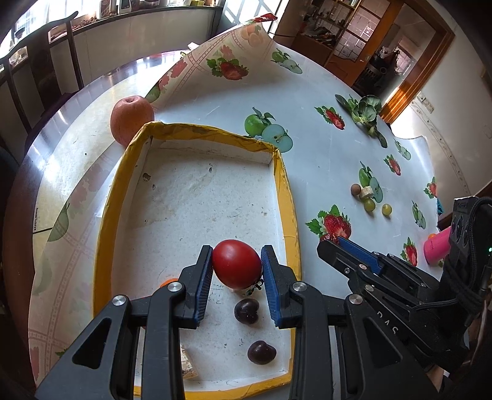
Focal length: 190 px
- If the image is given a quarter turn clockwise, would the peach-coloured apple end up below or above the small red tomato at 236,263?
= above
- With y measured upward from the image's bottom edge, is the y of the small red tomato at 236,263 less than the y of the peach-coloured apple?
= yes
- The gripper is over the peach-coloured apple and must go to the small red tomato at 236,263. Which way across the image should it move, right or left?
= right
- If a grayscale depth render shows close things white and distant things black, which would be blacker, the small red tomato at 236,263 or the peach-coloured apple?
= the peach-coloured apple
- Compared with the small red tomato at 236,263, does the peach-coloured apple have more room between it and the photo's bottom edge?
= yes
